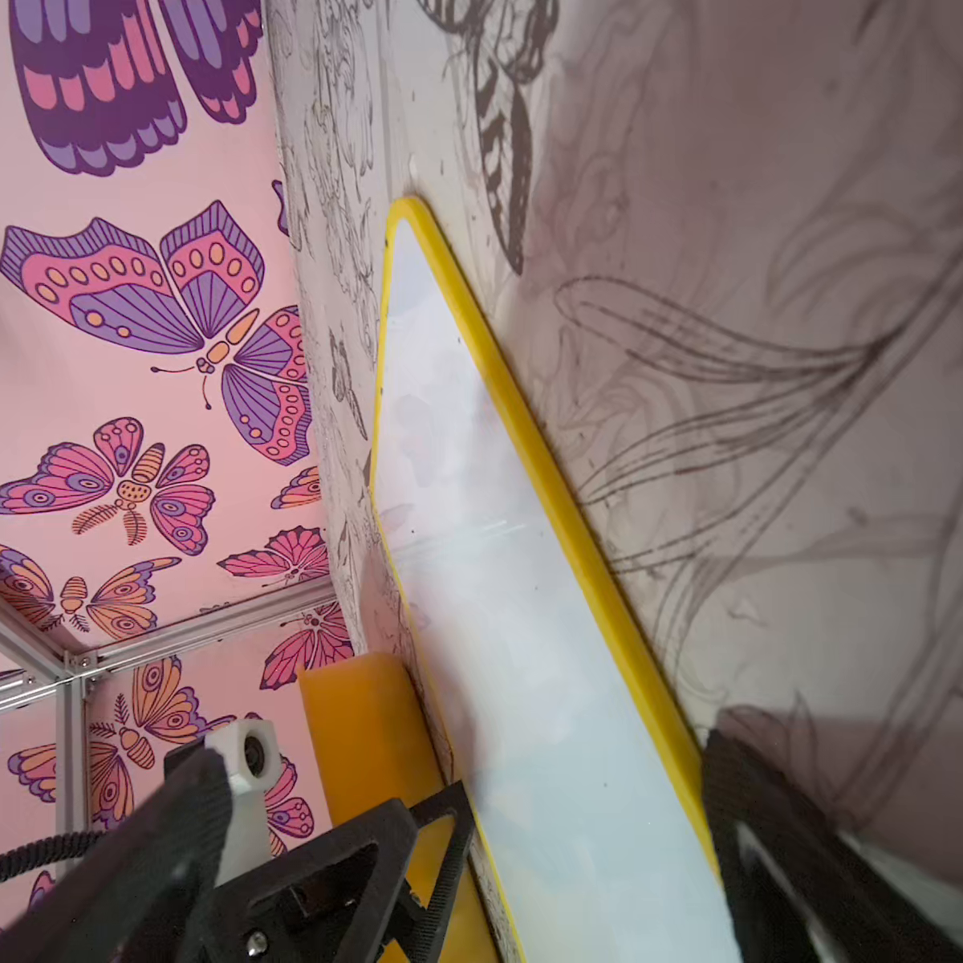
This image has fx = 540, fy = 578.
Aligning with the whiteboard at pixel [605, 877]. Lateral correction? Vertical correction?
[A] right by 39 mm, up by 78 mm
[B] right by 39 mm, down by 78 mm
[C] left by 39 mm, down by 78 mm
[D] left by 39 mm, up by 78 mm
B
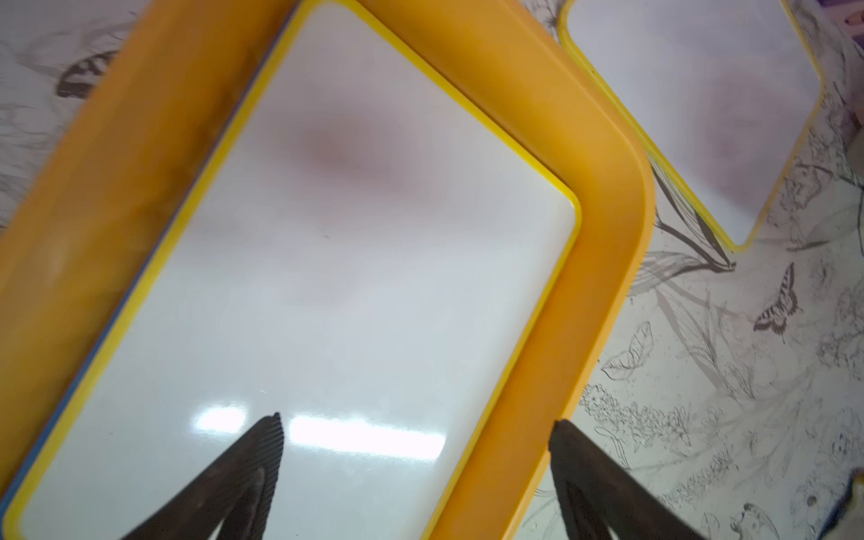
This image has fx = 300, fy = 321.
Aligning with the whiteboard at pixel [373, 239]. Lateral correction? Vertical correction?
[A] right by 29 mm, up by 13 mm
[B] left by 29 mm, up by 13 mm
B
